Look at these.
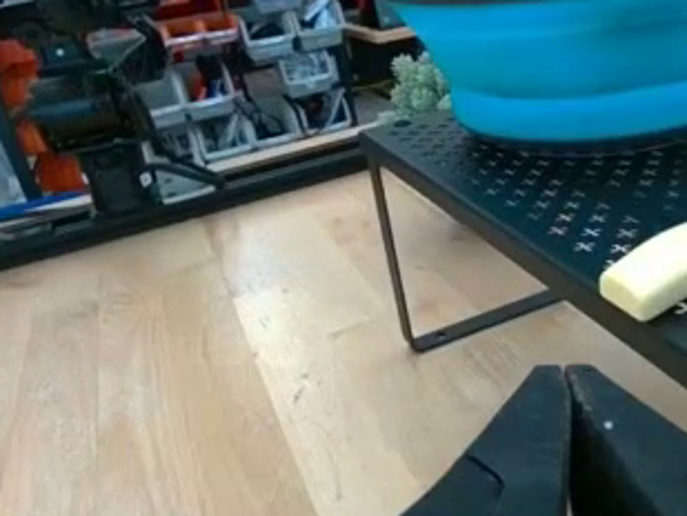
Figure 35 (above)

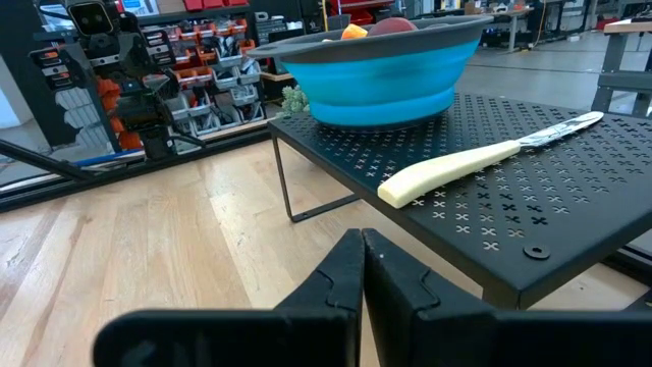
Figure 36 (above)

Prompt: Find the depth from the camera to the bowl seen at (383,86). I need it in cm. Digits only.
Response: 25.5

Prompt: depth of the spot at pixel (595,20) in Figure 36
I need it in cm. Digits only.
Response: 579.2

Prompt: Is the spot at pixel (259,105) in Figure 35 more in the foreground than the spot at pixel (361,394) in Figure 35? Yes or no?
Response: no

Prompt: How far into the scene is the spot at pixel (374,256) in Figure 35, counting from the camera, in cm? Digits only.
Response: 57.9

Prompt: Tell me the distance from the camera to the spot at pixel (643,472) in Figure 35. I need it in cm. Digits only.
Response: 6.6

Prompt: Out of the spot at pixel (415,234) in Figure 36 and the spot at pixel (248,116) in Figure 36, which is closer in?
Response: spot at pixel (415,234) in Figure 36

